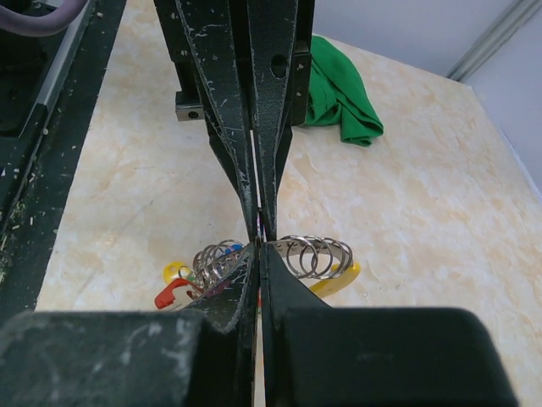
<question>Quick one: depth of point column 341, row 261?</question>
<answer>170 mm</answer>
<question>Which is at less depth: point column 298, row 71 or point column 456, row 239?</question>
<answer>Point column 298, row 71</answer>
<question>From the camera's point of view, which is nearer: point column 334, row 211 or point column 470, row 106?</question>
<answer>Point column 334, row 211</answer>
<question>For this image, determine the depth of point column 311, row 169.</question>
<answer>417 mm</answer>
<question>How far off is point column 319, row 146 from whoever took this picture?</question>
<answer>446 mm</answer>
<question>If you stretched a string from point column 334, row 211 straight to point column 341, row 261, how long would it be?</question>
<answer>228 mm</answer>
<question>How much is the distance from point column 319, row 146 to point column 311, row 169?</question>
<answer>47 mm</answer>
